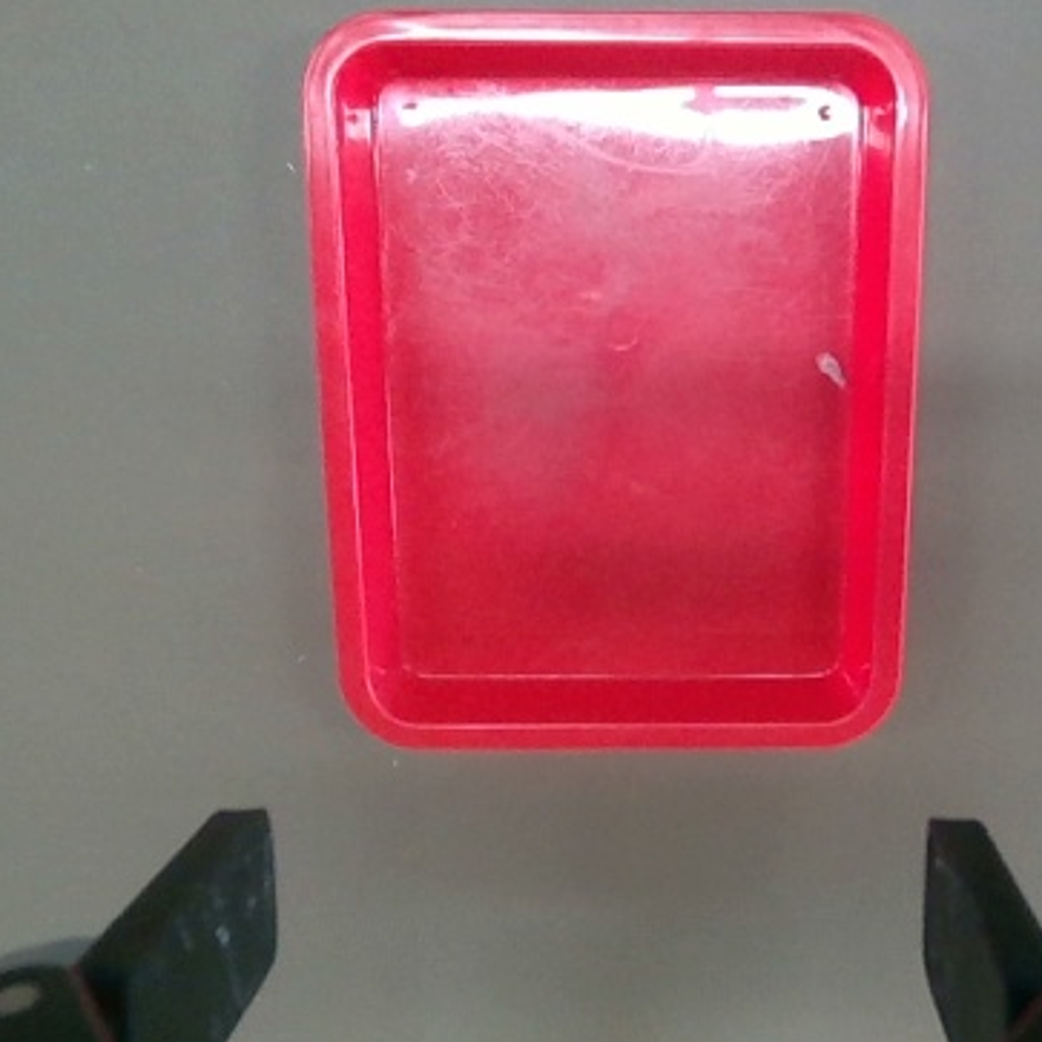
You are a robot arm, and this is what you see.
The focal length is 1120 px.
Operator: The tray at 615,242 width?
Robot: 26.3cm
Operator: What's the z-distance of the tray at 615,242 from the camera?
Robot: 50.7cm
